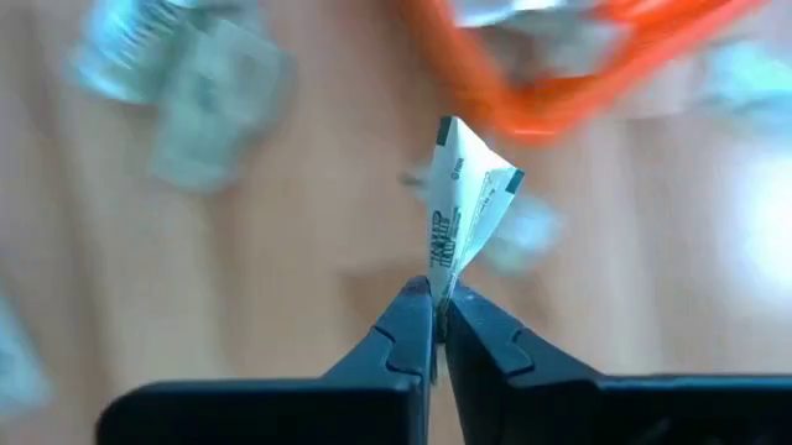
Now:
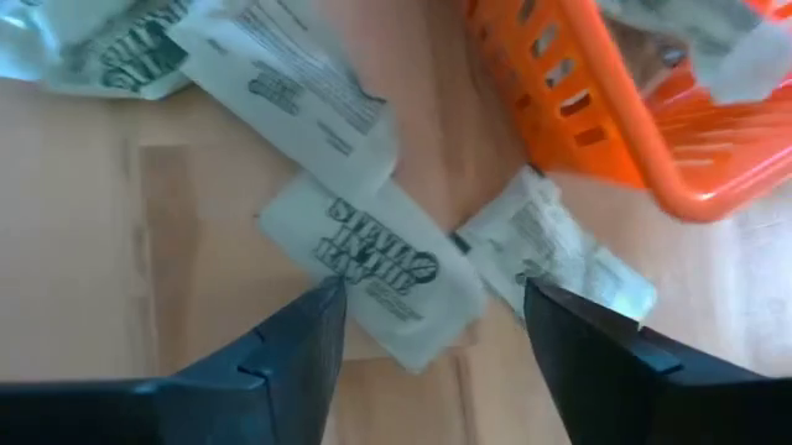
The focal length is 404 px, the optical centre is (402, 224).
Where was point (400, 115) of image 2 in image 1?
[376, 88]
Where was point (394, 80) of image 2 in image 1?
[369, 64]
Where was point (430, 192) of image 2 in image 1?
[402, 141]
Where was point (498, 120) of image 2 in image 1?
[447, 85]
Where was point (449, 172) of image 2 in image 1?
[415, 126]
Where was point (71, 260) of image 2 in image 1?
[165, 208]
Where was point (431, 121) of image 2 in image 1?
[399, 90]
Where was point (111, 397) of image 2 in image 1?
on the gripper
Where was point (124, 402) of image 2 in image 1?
on the gripper
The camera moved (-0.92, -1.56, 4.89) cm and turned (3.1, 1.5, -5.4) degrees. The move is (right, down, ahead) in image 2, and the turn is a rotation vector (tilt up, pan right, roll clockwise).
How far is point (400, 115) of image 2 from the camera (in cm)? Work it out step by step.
Same point in image 1: (376, 88)
Lens distortion: small
Without the rotation = (376, 88) rotated by (-3.1, -1.5, 5.4) degrees = (378, 109)
Disparity in x = 378 - 400 = -22 px
Pixels from centre = 378 - 402 = -24 px
Depth = (focal length · move right - pixels from centre · move ahead) / disparity = (404 · (-0.92) - (-24) · 4.89) / (-22) = (-371.68 - (-117.36)) / (-22) = -254.32 / (-22) = 11.6 cm
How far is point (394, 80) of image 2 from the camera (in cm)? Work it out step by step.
Same point in image 1: (369, 64)
Lens distortion: small
Without the rotation = (369, 64) rotated by (-3.1, -1.5, 5.4) degrees = (373, 86)
Disparity in x = 373 - 394 = -21 px
Pixels from centre = 373 - 402 = -29 px
Depth = (focal length · move right - pixels from centre · move ahead) / disparity = (404 · (-0.92) - (-29) · 4.89) / (-21) = (-371.68 - (-141.81)) / (-21) = -229.87 / (-21) = 10.9 cm
